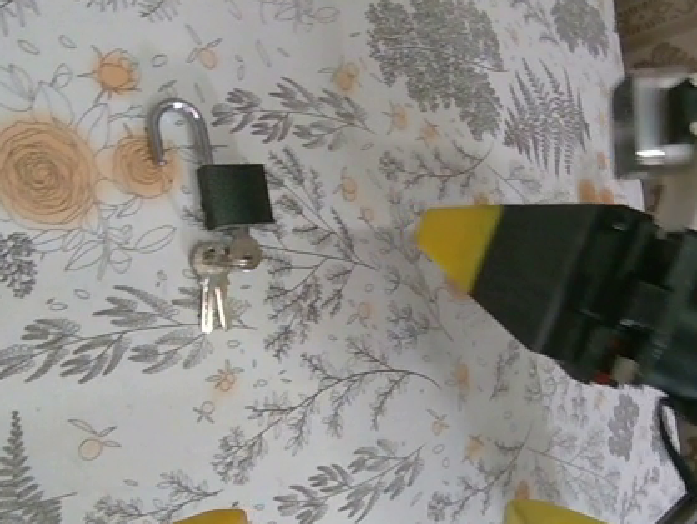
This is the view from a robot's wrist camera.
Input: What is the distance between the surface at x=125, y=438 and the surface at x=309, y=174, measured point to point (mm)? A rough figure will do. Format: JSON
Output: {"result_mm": 159}
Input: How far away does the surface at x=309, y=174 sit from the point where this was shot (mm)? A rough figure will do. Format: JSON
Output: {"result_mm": 341}
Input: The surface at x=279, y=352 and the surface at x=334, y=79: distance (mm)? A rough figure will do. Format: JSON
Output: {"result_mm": 157}
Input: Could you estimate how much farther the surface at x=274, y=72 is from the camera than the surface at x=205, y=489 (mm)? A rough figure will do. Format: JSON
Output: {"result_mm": 64}
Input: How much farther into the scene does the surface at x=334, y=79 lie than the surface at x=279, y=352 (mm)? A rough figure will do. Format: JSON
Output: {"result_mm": 56}
